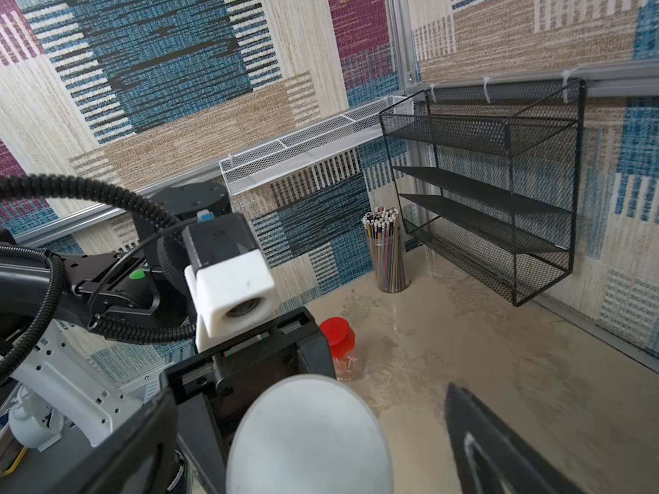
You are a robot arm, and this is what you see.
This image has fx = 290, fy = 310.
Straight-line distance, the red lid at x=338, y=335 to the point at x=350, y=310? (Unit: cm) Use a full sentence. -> Measured point to point, the red lid at x=338, y=335 and the point at x=350, y=310 are 20.2 centimetres apart.
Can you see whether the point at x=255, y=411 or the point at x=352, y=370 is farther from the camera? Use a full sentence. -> Depth comparison of the point at x=255, y=411 and the point at x=352, y=370: the farther is the point at x=352, y=370.
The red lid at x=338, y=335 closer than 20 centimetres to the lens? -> Nope.
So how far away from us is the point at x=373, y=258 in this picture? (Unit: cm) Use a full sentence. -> From the lens, the point at x=373, y=258 is about 72.4 centimetres away.
